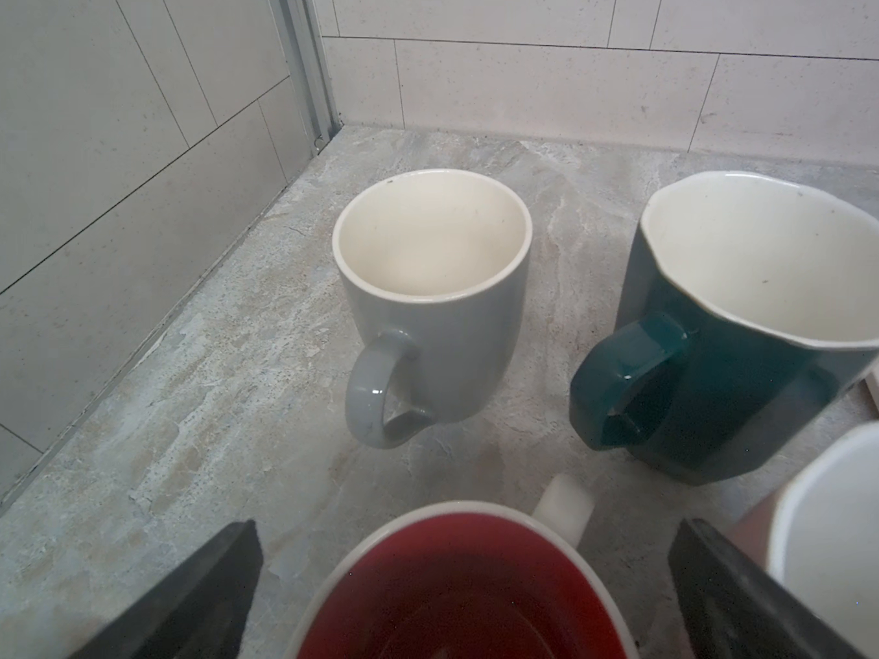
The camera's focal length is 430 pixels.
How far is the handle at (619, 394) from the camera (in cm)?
13.6
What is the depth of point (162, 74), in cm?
32.8
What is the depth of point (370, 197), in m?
0.193
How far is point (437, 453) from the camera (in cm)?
21.9
